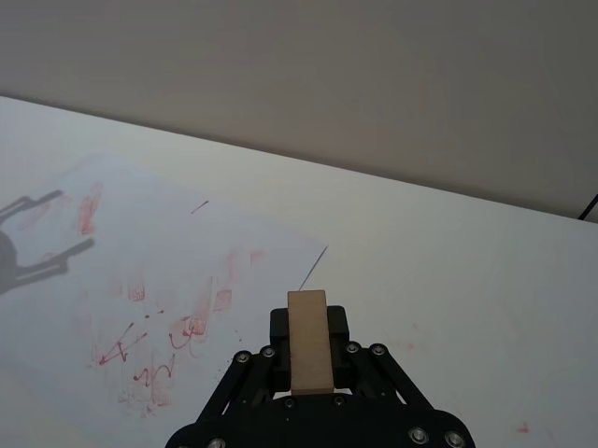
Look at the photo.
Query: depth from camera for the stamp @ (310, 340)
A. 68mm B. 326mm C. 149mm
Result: C
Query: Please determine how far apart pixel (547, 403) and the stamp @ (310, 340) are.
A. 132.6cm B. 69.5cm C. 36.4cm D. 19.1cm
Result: D
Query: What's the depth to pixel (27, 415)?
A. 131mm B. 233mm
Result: B
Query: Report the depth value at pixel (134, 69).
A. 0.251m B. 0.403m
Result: B
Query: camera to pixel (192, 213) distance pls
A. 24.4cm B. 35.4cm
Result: B
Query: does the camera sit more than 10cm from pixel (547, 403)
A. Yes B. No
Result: A
